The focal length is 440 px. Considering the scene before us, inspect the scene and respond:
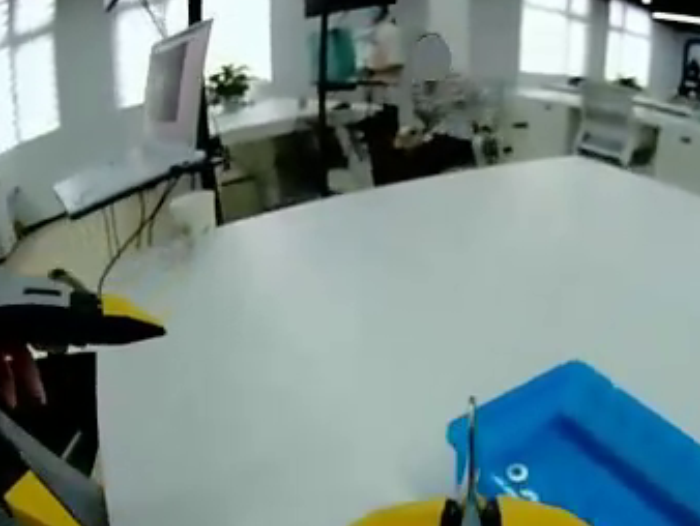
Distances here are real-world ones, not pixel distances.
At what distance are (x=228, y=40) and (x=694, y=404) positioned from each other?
15.201 feet

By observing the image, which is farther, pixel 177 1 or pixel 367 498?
pixel 177 1

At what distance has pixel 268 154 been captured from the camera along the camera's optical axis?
3073 mm

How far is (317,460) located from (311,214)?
505mm

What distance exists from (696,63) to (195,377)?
6541 millimetres

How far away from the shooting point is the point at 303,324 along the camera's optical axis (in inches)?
17.73

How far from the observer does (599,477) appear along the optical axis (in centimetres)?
23.4

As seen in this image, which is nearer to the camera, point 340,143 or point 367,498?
point 367,498

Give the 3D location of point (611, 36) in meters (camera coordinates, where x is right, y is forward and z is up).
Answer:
(3.389, 4.707, 3.281)

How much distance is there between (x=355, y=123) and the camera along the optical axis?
232.5 centimetres

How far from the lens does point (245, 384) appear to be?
0.374 m

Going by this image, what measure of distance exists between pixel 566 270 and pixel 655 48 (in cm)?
649.2

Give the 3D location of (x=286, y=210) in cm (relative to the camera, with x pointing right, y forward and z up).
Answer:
(-11.5, 77.6, 9.3)

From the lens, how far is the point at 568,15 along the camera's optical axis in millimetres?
4660

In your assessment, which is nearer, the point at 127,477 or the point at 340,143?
the point at 127,477

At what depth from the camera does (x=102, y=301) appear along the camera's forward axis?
242 millimetres

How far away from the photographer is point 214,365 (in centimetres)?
40.2
